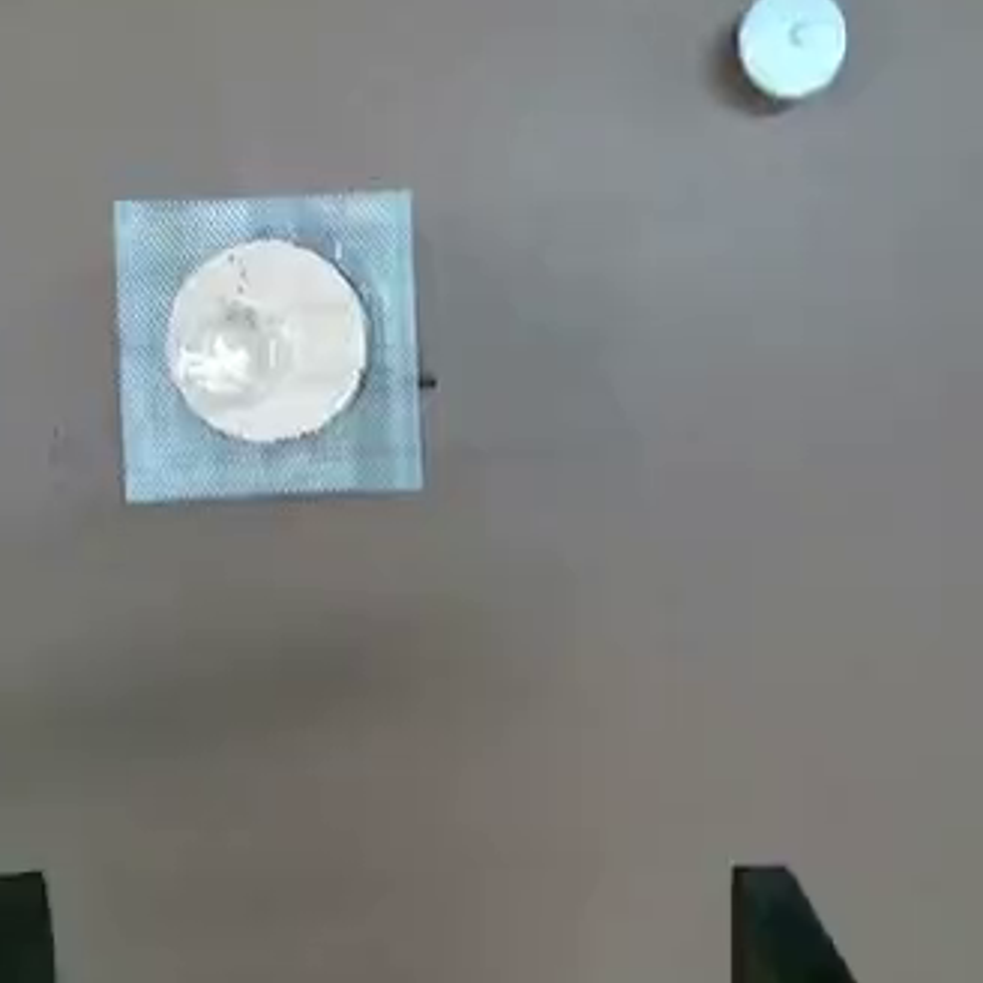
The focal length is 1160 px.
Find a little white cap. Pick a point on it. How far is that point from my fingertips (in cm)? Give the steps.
Where the fingertips would meet: pixel (401, 876), depth ≈ 15.6 cm
Little white cap: pixel (792, 37), depth ≈ 55.6 cm
Forward = object depth − fingertip depth = 55.6 − 15.6 = 40.0 cm
Right of the fingertips ≈ 16.6 cm
Down from the fingertips ≈ -26.3 cm
Total distance = √(forward² + right² + down²) = √(40.0² + 16.6² + (-26.3)²) = 50.7 cm
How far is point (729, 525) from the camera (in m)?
0.619
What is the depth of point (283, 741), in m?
0.638
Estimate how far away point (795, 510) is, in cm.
61.7
